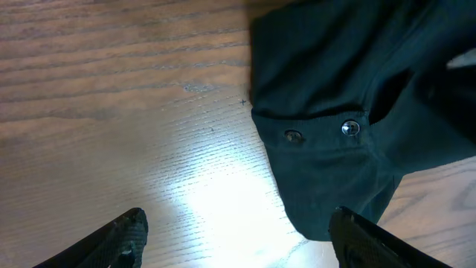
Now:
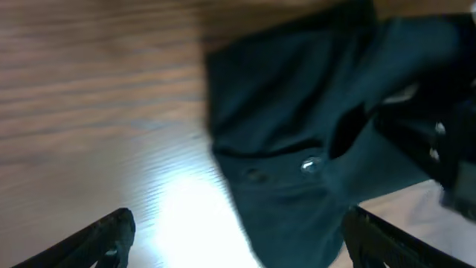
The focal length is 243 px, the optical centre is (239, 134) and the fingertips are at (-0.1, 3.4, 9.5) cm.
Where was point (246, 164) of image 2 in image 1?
[284, 126]
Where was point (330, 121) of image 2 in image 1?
[372, 85]
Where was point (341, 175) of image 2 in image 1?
[383, 141]
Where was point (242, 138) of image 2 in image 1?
[282, 101]
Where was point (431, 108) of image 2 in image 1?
out of view
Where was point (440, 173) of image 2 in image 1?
out of view
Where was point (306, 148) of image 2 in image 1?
[346, 111]
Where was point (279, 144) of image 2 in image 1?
[318, 106]
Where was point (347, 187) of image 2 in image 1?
[390, 155]
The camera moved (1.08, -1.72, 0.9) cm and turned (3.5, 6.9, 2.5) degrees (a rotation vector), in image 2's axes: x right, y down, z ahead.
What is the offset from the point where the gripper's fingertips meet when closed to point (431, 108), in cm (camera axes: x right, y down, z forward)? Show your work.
Match in image 1: out of view, so can't triangulate
Estimated depth ≈ 16.8 cm
Right of the camera ≈ 13.5 cm
Down from the camera ≈ -1.8 cm
From the fingertips = (right, down, depth) − fingertips = (13.5, -1.8, 16.8) − (-0.1, 3.4, 9.5) = (13.6, -5.2, 7.3) cm
Between the fingers? no
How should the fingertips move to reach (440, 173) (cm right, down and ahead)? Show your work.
Match in image 1: out of view, so can't triangulate
Estimated depth ≈ 17.1 cm
Right of the camera ≈ 14.4 cm
Down from the camera ≈ 2.8 cm
From the fingertips = (right, down, depth) − fingertips = (14.4, 2.8, 17.1) − (-0.1, 3.4, 9.5) = (14.5, -0.6, 7.6) cm
Between the fingers? no
